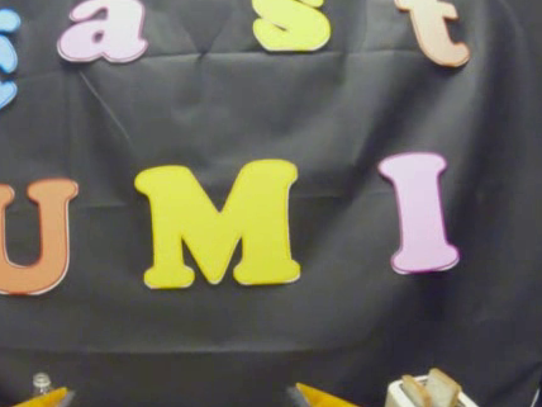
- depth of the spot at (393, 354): 91.8 cm.
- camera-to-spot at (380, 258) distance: 94.5 cm.
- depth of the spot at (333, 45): 101.0 cm.
